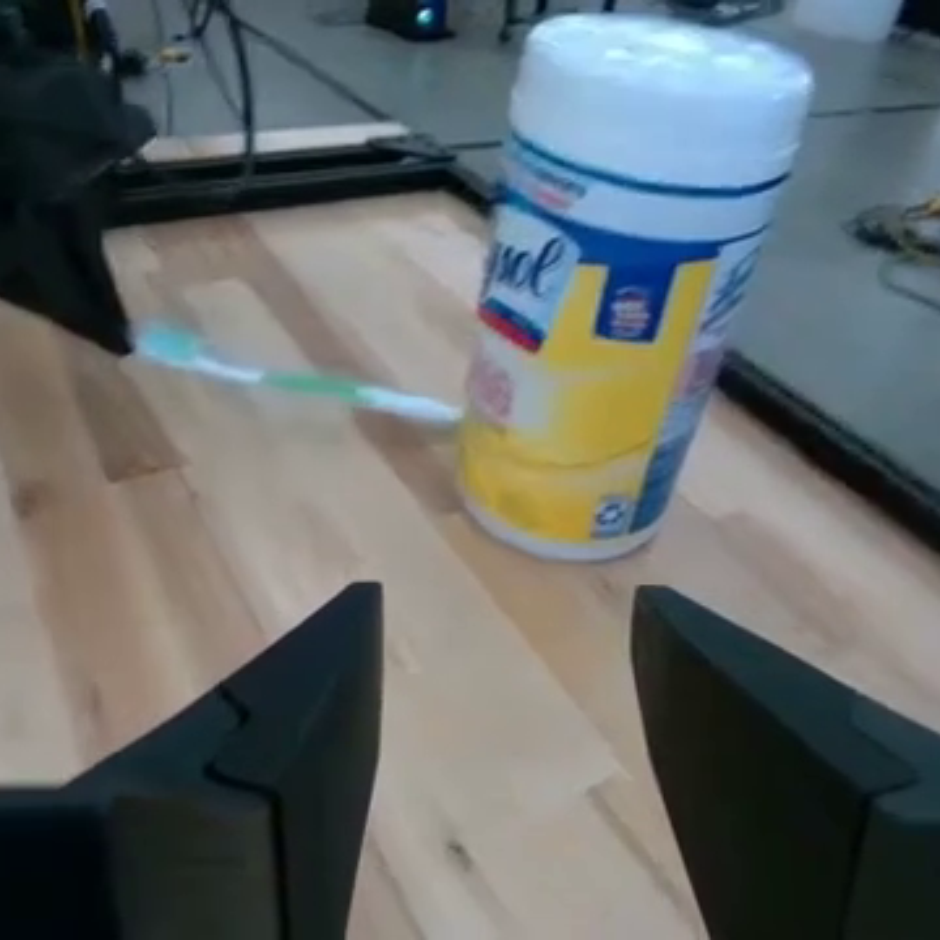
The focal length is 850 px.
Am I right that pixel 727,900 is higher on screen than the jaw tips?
no
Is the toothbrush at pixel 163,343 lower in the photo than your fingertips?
no
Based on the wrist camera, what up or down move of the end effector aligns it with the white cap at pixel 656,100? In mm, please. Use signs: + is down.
-72
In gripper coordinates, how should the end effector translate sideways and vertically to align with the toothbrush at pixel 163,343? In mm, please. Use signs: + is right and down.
[-169, 50]
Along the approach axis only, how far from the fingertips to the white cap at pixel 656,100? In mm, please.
202
